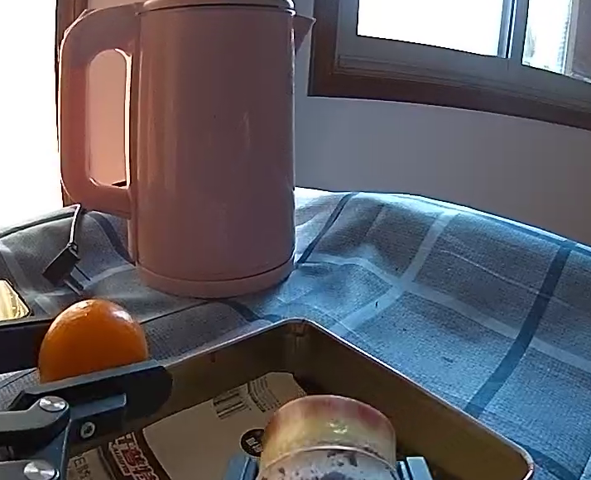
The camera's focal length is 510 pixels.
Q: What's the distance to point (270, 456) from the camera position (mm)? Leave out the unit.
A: 103
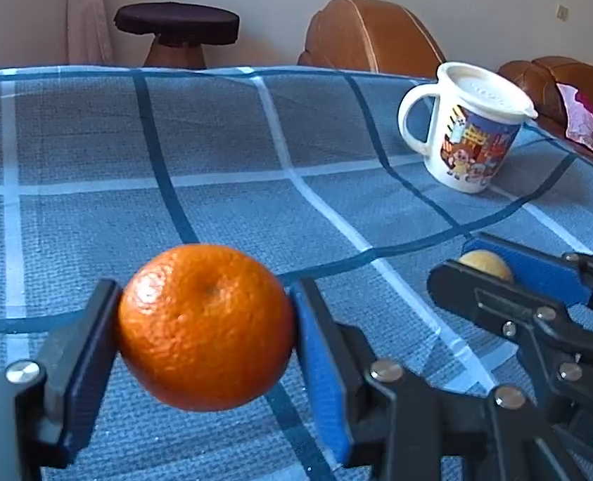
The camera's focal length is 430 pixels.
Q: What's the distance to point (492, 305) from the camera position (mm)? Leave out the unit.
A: 133
